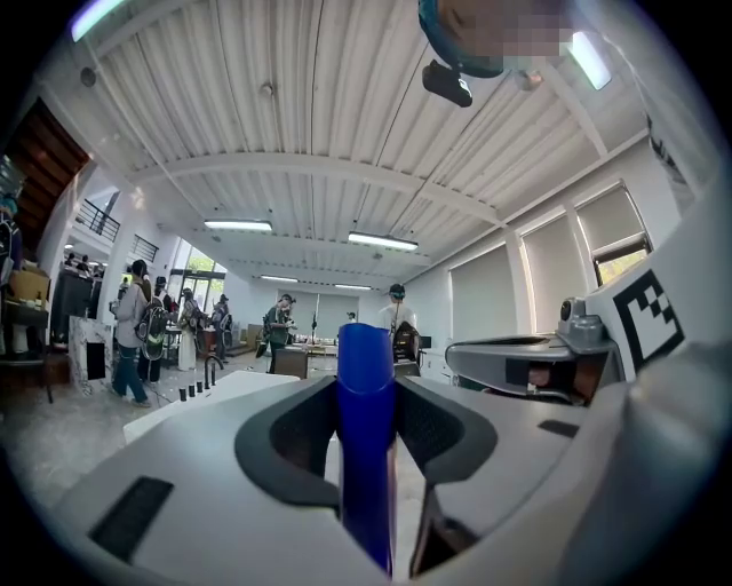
Q: Which is nearer in depth, the point at (253, 195) or the point at (219, 348)?
A: point at (253, 195)
Q: Which is nearer in depth, the point at (453, 315) or the point at (333, 270)?
A: point at (453, 315)
Q: Which is nearer in depth, the point at (415, 290) or the point at (408, 339)?
A: point at (408, 339)
Q: Kindly provide the distance between the point at (219, 348) and the point at (415, 290). (in cm)
A: 586
Q: How much is the distance from the point at (253, 195) to the point at (453, 315), in cm?
A: 441
Q: Measure the straight-line distance from the point at (408, 339) to the point at (483, 214). (in cm)
A: 204
